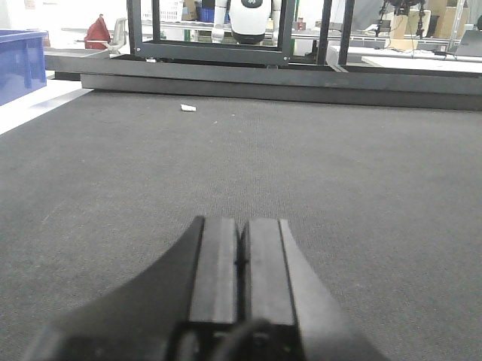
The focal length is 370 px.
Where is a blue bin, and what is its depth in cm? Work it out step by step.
Location: (21, 63)
Edges: (23, 30), (23, 95)
Size in pixels = 95 − 30 = 65 px
Physical size ≈ 14.8 cm
Depth = focal length × physical size ÷ size in pixels = 370 × 14.8 ÷ 65 = 84.2 cm
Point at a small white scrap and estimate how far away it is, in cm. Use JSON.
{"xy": [187, 107], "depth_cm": 82.3}
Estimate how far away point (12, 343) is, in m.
0.25
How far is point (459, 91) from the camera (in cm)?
92.5
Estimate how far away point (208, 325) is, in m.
0.07
